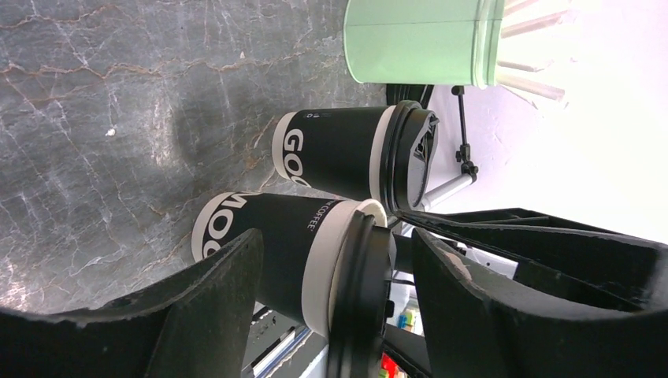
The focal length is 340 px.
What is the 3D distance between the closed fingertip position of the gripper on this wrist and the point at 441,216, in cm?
7.9

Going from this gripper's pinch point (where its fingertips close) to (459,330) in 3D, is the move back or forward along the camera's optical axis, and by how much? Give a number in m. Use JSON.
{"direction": "back", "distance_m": 0.070}

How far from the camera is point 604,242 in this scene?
127mm

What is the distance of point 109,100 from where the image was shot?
6.45 inches

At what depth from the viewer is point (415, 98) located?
0.50 metres

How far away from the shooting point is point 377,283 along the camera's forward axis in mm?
153

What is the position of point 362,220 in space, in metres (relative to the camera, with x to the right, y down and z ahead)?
(0.012, 0.015, 0.175)

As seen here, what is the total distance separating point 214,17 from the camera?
21.2cm

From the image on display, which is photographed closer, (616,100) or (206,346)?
(206,346)

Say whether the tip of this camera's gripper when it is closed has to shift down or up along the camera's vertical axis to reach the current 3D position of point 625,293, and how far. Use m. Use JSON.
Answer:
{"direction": "down", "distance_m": 0.018}

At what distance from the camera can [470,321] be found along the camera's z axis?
0.07 m

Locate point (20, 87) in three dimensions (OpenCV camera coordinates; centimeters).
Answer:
(-12.6, -4.1, 13.4)

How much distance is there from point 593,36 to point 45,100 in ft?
2.87

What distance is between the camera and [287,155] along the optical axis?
0.28 m

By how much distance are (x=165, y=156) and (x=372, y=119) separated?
136mm

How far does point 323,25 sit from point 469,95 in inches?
22.29

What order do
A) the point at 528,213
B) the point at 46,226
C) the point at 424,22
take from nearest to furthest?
the point at 46,226 → the point at 528,213 → the point at 424,22

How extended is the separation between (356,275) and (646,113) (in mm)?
807

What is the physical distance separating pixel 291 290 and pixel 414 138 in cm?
12.6

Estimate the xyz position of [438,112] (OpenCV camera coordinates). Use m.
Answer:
(0.238, -0.187, 0.817)

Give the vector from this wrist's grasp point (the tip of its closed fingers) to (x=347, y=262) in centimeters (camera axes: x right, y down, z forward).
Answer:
(0.6, 1.6, 1.1)

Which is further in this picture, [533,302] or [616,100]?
[616,100]

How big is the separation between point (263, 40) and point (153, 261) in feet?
0.57

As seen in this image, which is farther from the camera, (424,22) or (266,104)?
(424,22)

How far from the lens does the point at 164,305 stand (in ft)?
0.22

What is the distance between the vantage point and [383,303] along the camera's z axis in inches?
5.96

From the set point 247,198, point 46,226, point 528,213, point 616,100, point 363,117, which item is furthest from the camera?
point 616,100
